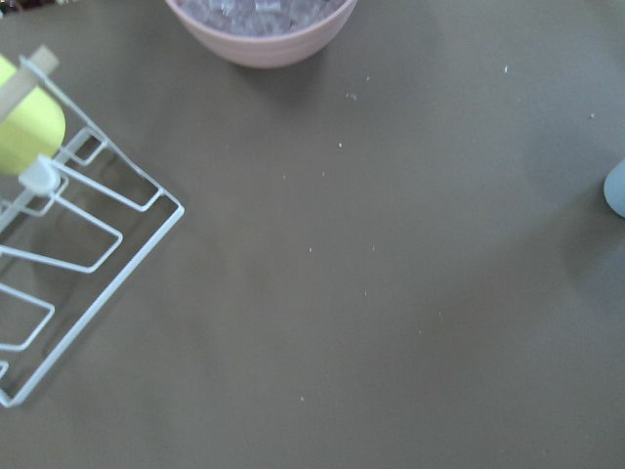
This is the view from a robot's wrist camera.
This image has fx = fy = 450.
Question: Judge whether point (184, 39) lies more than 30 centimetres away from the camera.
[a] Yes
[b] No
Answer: [a] Yes

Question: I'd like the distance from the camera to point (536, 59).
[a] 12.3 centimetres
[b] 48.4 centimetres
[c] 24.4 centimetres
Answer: [b] 48.4 centimetres

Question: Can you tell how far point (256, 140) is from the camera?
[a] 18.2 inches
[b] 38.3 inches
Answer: [a] 18.2 inches

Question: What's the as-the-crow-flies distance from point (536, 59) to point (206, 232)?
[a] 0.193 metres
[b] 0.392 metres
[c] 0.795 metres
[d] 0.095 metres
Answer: [b] 0.392 metres

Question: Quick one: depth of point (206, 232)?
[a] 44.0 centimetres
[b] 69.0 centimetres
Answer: [a] 44.0 centimetres

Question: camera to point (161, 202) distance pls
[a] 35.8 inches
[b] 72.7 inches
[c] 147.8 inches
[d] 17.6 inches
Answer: [d] 17.6 inches

